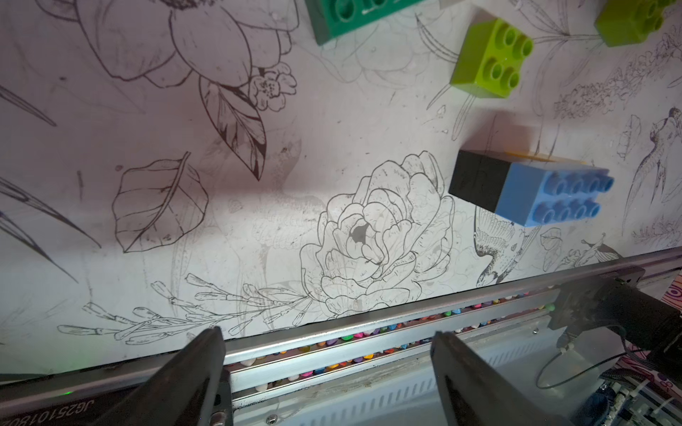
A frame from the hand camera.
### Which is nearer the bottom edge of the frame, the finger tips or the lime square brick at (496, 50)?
The finger tips are closer to the bottom edge than the lime square brick at (496, 50).

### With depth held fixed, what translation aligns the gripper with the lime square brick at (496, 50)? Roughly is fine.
0.09 m right and 0.10 m up should do it.

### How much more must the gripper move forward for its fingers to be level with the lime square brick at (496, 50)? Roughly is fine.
0.10 m more.

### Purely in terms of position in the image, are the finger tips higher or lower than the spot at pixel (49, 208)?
The finger tips are lower in the image.

